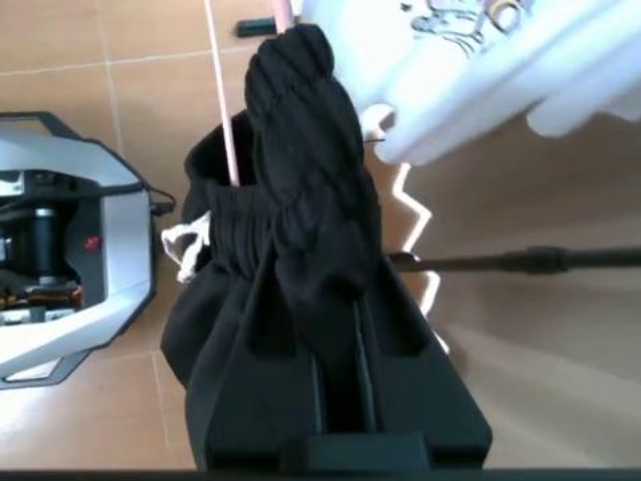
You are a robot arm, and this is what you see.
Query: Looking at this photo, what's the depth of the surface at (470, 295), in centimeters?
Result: About 110 centimeters
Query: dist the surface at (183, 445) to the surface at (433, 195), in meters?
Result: About 1.03 meters
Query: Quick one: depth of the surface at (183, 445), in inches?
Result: About 47 inches
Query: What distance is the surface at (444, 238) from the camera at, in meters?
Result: About 1.21 meters
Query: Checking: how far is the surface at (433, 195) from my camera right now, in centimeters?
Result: About 131 centimeters
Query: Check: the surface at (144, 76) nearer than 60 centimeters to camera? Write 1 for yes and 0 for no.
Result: 0
